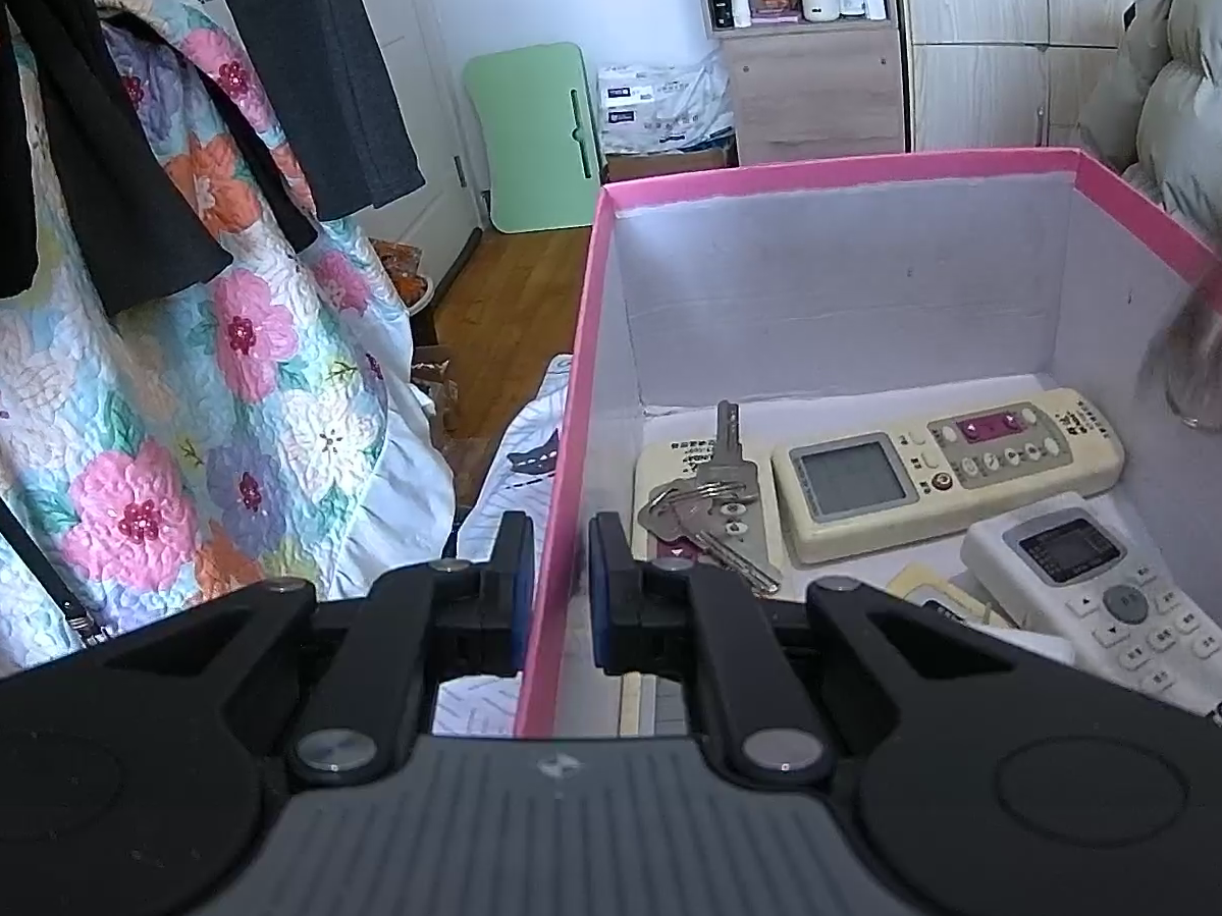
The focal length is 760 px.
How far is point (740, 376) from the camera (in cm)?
31.9
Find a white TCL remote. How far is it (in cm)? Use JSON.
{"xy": [1056, 571], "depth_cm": 18.3}
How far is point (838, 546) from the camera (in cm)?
23.9
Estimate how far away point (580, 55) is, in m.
2.129
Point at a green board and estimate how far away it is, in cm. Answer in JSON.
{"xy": [535, 106], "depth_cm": 225.2}
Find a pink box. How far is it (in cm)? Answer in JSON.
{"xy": [887, 272], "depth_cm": 28.5}
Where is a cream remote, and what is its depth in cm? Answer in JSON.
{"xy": [920, 479], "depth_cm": 24.6}
